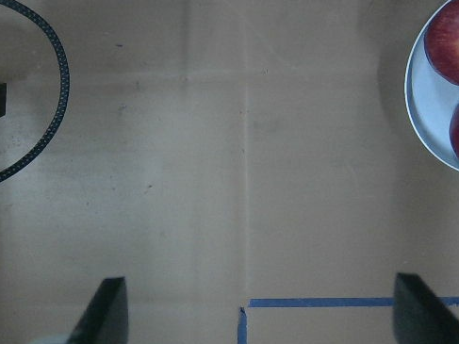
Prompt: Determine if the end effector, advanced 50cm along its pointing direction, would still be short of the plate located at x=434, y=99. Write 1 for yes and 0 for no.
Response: 0

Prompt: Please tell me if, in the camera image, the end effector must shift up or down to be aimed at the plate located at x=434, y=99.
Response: up

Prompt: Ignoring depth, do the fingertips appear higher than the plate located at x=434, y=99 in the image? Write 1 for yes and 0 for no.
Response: 0

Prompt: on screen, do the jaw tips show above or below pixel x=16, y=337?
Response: above

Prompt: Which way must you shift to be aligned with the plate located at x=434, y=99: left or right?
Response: right

